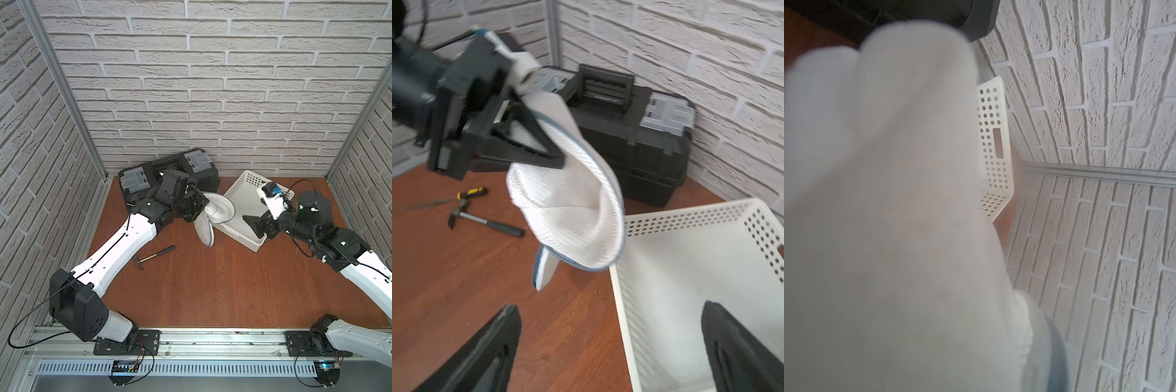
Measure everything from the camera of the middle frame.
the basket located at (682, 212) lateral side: right
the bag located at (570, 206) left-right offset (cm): left: 4.4
